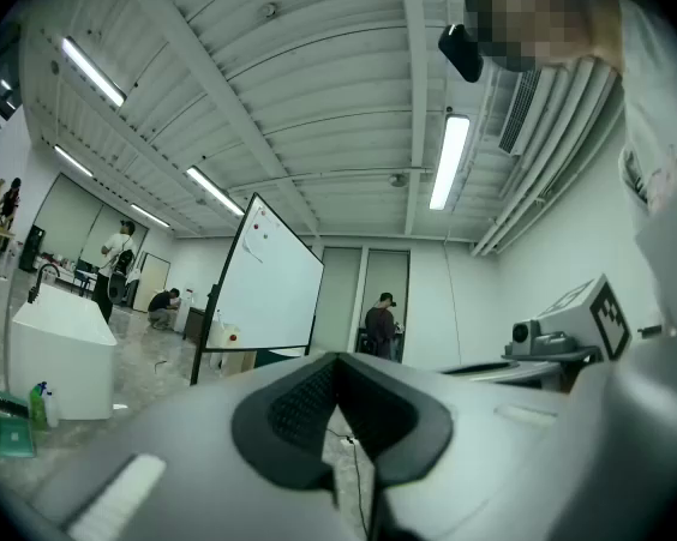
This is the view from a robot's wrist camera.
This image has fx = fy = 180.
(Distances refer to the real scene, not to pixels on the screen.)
The distance separating point (209, 248) and point (455, 334) is roughly five hundred sixty-nine centimetres.
For point (430, 326) versus point (442, 181), closer to the camera is point (442, 181).
Point (209, 248) has a depth from the camera of four hundred twenty-one centimetres.
